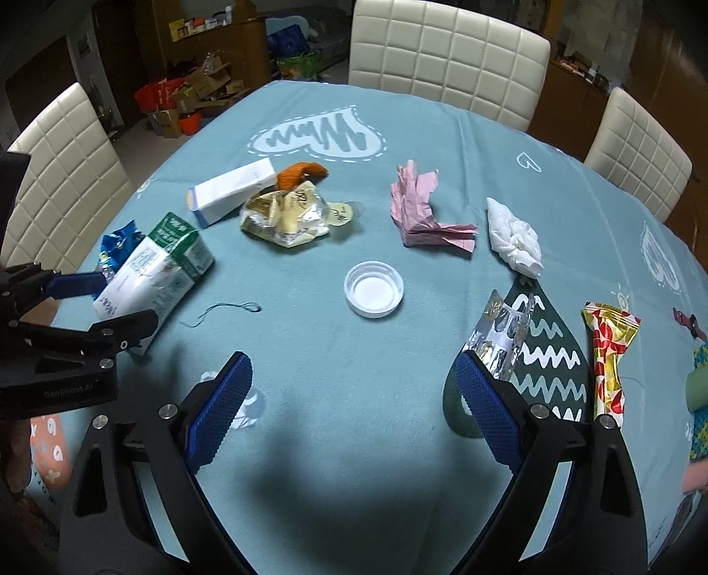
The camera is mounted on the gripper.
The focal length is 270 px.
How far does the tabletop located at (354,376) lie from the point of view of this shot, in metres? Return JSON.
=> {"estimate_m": 0.165}
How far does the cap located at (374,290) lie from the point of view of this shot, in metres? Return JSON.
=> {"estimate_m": 0.193}
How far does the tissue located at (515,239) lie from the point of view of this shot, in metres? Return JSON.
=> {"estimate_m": 0.194}
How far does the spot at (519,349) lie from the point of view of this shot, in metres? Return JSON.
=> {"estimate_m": 0.153}
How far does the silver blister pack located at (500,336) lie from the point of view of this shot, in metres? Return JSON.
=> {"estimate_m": 0.177}
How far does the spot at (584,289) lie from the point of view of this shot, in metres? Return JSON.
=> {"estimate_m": 0.202}
